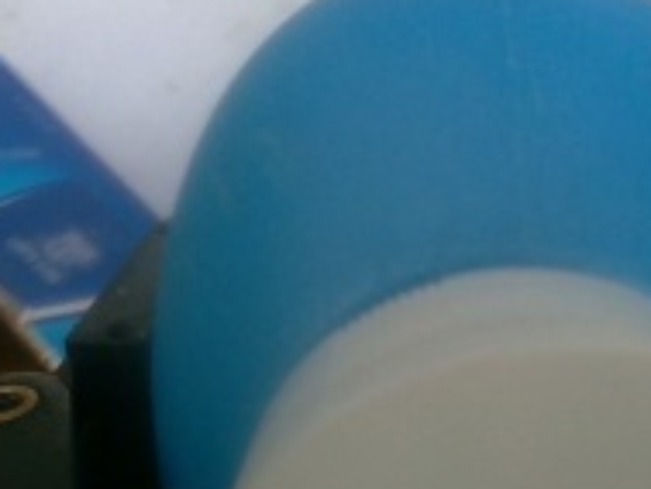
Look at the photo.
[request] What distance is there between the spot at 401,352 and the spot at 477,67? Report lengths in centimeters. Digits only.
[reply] 3.6
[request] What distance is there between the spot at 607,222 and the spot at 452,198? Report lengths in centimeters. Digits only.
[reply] 1.6
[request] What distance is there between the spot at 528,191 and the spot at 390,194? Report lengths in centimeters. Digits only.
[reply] 1.4
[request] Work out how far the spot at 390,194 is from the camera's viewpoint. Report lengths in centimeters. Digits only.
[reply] 7.9
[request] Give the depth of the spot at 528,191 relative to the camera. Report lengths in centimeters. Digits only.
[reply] 7.8
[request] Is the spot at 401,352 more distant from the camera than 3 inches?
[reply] no
